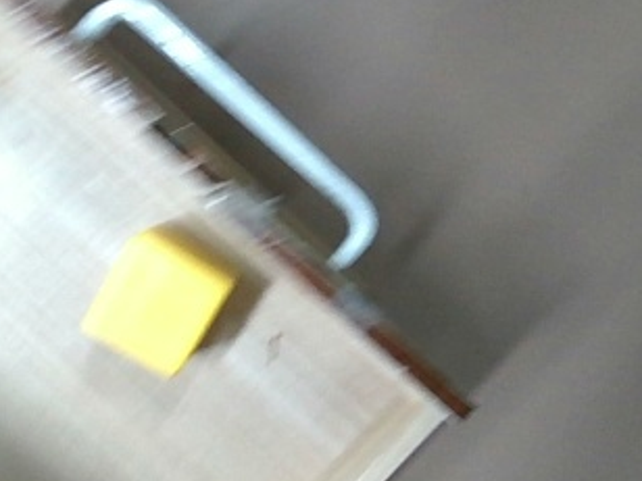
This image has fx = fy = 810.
Operator: Give me the width of the yellow block at column 165, row 292, please. (Unit: cm)
Robot: About 5.2 cm
